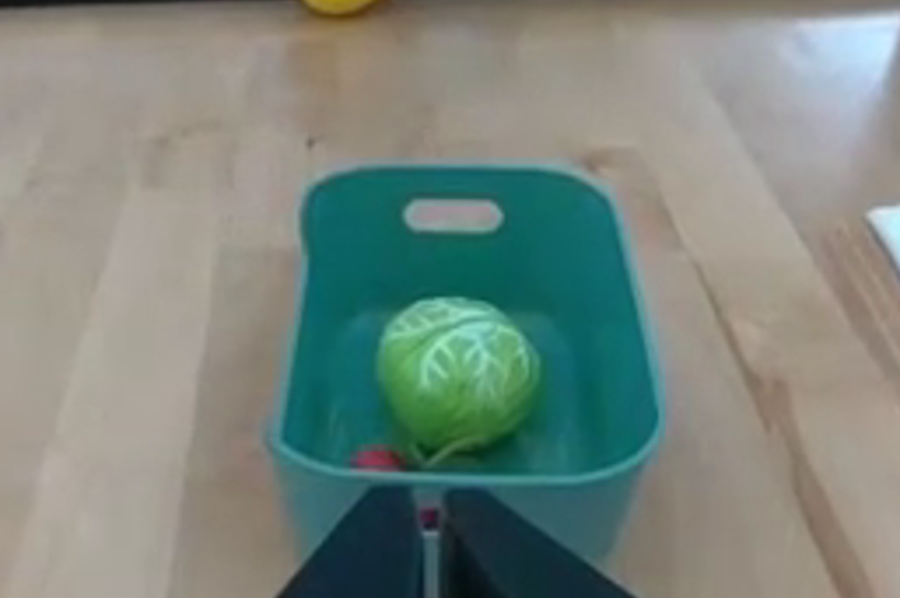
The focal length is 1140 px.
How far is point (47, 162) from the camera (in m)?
0.521
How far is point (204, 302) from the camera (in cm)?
42.6
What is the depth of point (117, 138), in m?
0.538
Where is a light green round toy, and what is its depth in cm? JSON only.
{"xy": [457, 361], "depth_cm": 32.6}
